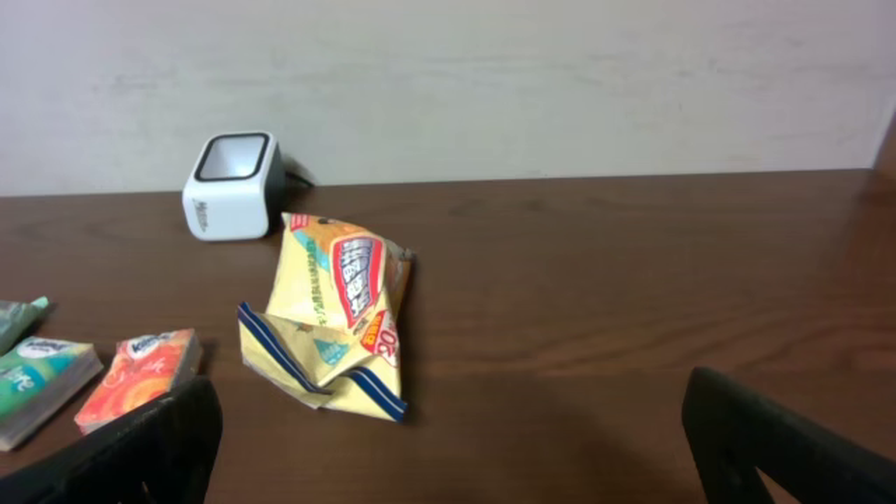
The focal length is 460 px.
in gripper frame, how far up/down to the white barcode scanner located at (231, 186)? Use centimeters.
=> Down: 6.5 cm
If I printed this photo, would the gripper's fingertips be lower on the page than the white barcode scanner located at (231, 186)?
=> Yes
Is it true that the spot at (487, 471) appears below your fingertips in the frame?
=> Yes
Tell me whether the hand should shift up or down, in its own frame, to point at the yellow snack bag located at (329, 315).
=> Down
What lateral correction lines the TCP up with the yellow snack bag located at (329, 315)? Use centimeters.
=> Left: 8.4 cm
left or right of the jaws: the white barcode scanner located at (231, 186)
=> Left
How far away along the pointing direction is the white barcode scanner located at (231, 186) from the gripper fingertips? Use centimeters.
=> 38.4 cm
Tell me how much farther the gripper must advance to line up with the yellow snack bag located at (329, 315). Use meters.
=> 0.207 m
